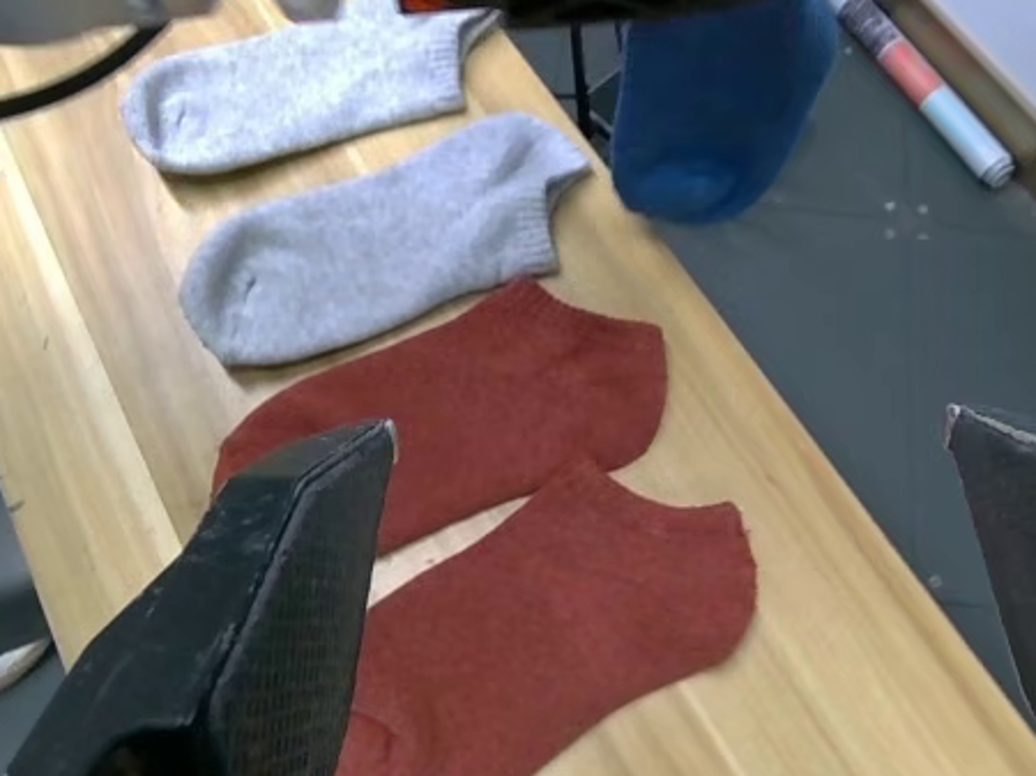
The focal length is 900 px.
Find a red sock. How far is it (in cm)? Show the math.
Location: (532, 383)
Opposite edges: (411, 340), (475, 513)
Span in pixels = sqrt((475 - 411)^2 + (513 - 340)^2) = 184 px
Real span: about 8.0 cm
Distance = focal length * real span / span in pixels = 900 * 8.0 / 184 = 39.1 cm
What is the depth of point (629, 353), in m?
0.393
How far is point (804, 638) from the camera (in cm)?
34.6
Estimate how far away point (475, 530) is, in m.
0.362
